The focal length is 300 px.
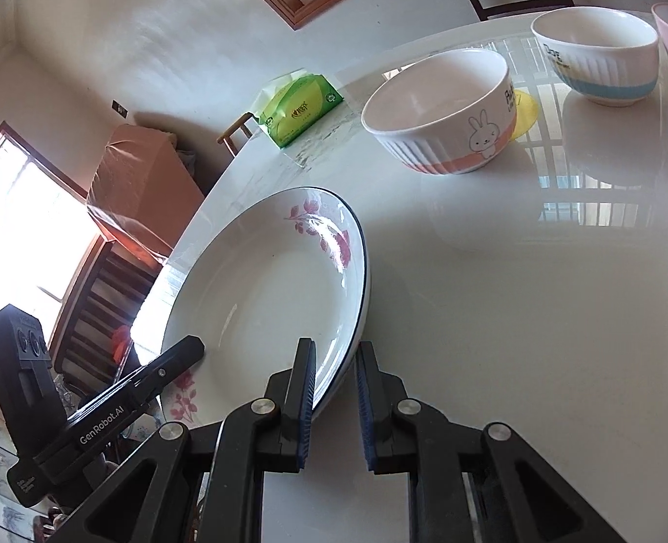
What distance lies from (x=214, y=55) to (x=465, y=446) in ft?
5.75

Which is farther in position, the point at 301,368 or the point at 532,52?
the point at 532,52

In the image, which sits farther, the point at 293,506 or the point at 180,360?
the point at 180,360

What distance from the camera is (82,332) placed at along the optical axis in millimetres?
2002

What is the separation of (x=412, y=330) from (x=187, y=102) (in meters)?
2.10

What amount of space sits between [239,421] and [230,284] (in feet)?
0.52

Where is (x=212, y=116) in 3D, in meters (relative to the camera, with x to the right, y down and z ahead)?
(-0.790, -1.011, 1.657)

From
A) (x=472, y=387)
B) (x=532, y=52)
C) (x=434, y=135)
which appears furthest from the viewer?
(x=532, y=52)

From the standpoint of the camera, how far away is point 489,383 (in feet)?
0.39

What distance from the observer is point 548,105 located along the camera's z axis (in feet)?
0.56

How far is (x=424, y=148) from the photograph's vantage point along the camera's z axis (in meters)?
0.16

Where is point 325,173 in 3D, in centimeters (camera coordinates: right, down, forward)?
(-0.9, -10.9, 32.2)

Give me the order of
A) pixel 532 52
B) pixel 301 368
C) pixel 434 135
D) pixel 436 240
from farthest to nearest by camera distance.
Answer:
pixel 532 52
pixel 436 240
pixel 434 135
pixel 301 368

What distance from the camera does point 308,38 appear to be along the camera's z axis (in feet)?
3.21

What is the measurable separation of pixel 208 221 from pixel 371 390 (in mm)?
518

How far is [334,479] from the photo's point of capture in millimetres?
134

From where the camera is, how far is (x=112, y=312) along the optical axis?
87.16 inches

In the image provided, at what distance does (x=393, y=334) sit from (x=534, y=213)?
0.362 feet

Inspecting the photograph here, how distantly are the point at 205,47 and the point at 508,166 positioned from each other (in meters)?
1.65

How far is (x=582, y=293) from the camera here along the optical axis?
0.352 feet

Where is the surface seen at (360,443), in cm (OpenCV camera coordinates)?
(1.4, 9.1, 14.0)

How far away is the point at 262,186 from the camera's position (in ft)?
1.39
